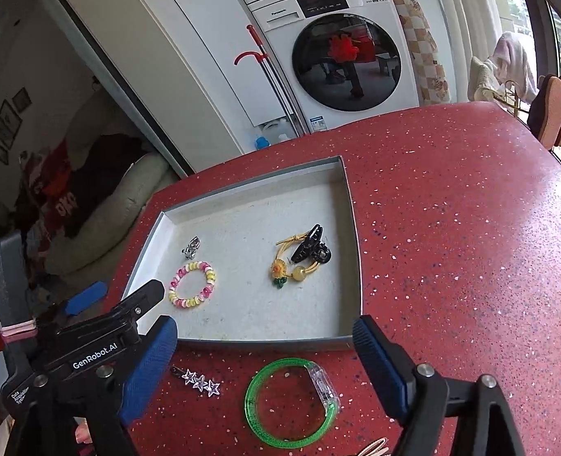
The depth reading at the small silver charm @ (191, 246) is 321 millimetres.
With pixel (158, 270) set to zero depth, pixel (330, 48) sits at 536 millimetres.
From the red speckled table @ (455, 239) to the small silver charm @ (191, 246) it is 310 millimetres.
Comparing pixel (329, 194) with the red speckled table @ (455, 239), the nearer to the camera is the red speckled table @ (455, 239).
